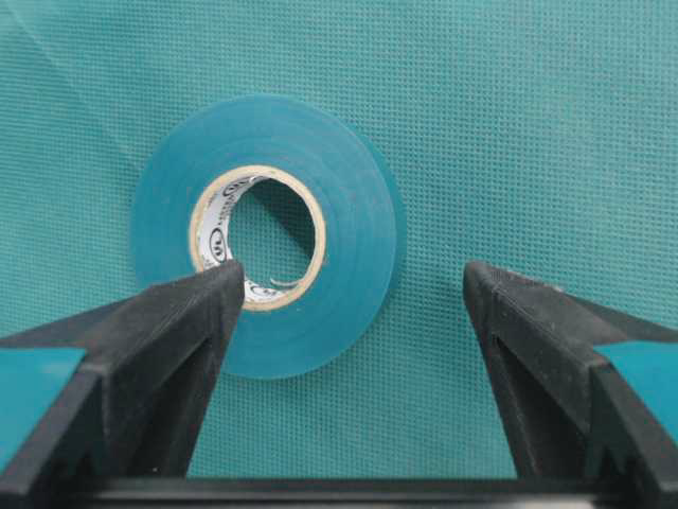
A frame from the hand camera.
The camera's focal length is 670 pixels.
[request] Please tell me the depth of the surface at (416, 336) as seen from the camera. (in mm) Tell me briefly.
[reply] Close to 181 millimetres.
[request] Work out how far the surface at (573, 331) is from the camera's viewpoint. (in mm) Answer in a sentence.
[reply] It's 108 millimetres away.
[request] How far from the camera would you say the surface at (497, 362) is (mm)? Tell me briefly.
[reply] Roughly 140 millimetres.
